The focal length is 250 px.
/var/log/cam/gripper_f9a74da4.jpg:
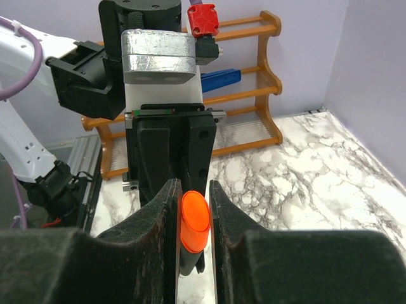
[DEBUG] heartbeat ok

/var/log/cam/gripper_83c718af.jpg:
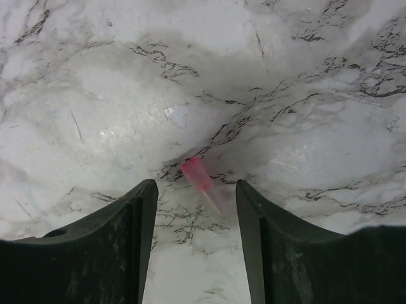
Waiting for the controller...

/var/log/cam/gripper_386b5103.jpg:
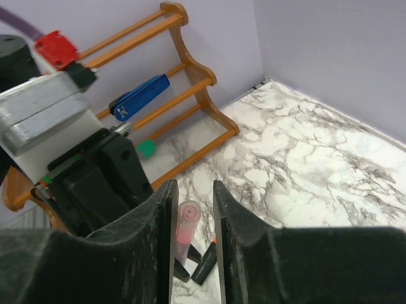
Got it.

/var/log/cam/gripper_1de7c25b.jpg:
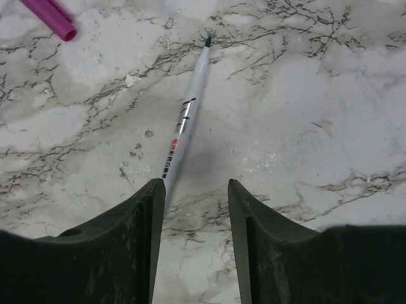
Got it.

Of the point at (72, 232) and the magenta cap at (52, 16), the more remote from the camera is the magenta cap at (52, 16).
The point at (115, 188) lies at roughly 18.5 centimeters from the camera.
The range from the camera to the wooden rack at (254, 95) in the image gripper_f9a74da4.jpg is 62.0 centimeters.
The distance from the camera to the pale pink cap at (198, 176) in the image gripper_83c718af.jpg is 16.4 centimeters.
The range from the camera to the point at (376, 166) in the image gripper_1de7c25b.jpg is 18.8 centimeters.
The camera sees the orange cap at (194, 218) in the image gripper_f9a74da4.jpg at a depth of 13.2 centimeters.
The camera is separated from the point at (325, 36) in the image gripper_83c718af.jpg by 13.3 centimeters.
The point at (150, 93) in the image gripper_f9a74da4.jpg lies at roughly 18.1 centimeters from the camera.
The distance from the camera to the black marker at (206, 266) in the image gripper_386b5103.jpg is 42.8 centimeters.
